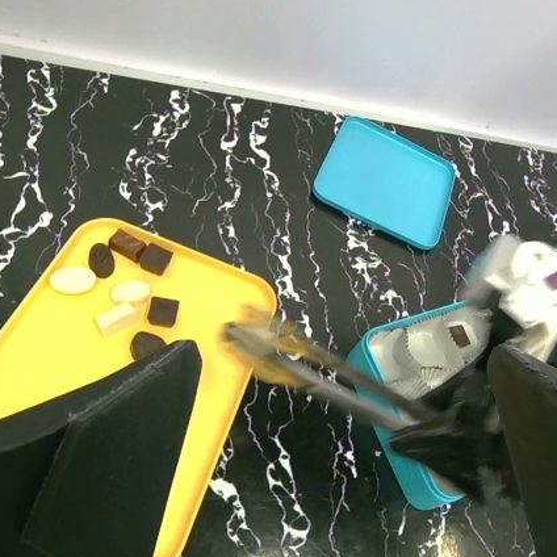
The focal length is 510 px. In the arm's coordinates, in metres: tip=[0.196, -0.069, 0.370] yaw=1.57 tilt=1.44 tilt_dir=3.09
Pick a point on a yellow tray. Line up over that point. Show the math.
Yellow tray: at (50, 351)
Where the gripper would land: (210, 529)
Error right in the image ≈ -0.164 m
Error up in the image ≈ 0.140 m
Image right, in the arm's axes = (cos(yaw), sin(yaw)) = (cos(1.57), sin(1.57)) = (0.001, 1.000)
Image up, in the arm's axes = (-sin(yaw), cos(yaw)) = (-1.000, 0.001)
Move = error right · image right + error up · image up = -0.164 · (0.001, 1.000) + 0.140 · (-1.000, 0.001) = (-0.140, -0.164) m
Target = tip + move = (0.196, -0.069) + (-0.140, -0.164) = (0.056, -0.233) m
Length of the move = √((-0.140)² + (-0.164)²) = 0.216 m
Lined up before the move (within 0.02 m)? 0.216 ≥ 0.02, so no
